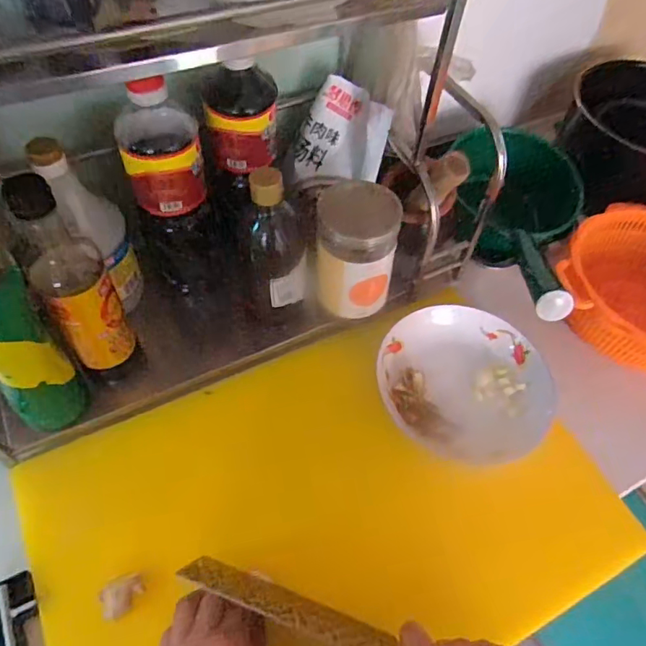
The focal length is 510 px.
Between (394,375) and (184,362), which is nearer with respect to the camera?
(394,375)

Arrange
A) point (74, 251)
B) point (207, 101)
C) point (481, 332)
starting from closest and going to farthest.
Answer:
point (74, 251), point (207, 101), point (481, 332)

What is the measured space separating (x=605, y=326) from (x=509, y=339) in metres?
0.11

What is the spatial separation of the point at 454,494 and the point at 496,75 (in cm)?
66.9

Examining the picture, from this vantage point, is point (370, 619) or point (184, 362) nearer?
point (370, 619)

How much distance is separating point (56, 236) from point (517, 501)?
0.53 m

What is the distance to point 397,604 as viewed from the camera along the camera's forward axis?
0.60 metres

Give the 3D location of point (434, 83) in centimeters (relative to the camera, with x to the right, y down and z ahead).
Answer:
(10.4, -22.3, 48.0)

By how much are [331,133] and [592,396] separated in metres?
0.49

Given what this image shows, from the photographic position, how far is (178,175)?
488 mm

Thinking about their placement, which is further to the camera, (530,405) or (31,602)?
(530,405)

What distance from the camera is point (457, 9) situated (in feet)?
1.39

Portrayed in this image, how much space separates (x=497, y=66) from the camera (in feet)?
2.76

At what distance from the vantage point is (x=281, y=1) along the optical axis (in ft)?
1.20

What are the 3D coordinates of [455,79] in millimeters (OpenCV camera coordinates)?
(152, -280, 590)

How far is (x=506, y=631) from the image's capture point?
0.56 m

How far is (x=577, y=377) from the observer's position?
70.0cm

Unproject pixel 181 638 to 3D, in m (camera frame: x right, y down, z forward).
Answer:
(-0.110, 0.246, 0.402)

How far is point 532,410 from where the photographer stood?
0.56m

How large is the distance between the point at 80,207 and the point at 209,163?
159 mm

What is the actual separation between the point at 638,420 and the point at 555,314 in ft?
0.92

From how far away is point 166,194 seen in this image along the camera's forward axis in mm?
495

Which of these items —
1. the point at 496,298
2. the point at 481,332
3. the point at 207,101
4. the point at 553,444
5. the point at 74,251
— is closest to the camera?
the point at 74,251
